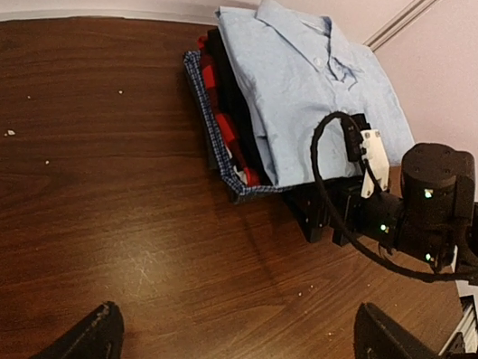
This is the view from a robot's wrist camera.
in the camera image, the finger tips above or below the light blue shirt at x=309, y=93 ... below
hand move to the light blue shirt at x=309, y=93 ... 8 cm right, 3 cm up and 26 cm forward
